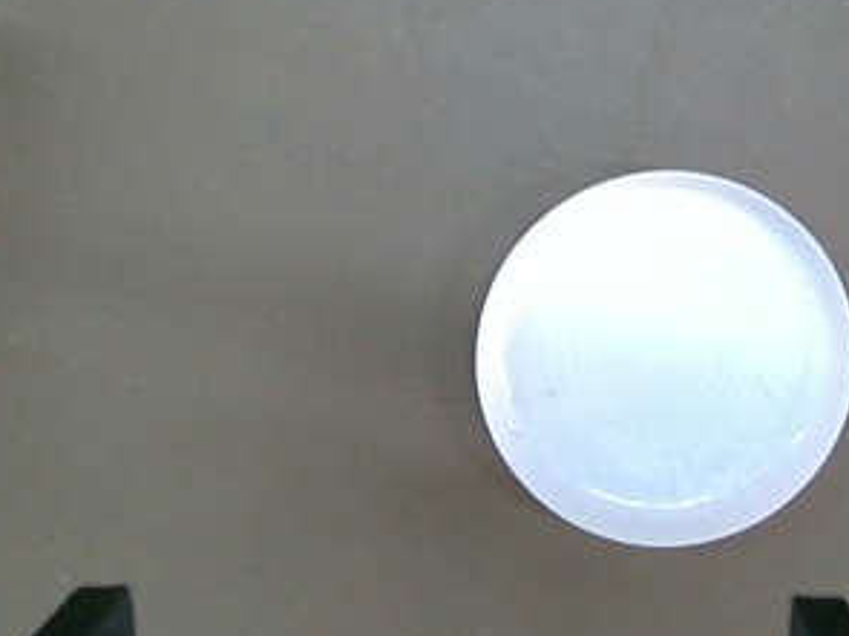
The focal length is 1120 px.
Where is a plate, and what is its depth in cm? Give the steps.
Location: (669, 335)
Edges: (532, 492), (799, 225)
Apparent size = sqrt((799 - 532)^2 + (492 - 225)^2) = 378 px
Real size ≈ 18.5 cm
Depth = focal length * real size / apparent size = 1120 * 18.5 / 378 = 54.8 cm
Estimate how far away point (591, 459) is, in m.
0.56
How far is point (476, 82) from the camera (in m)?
0.55
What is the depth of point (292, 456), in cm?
56.1
